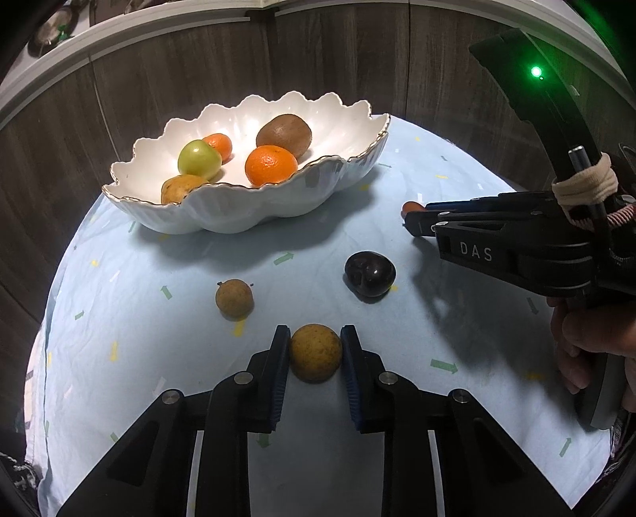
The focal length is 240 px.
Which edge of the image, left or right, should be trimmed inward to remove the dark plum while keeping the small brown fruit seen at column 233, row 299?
right
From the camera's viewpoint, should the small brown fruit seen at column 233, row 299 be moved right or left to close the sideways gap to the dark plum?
right
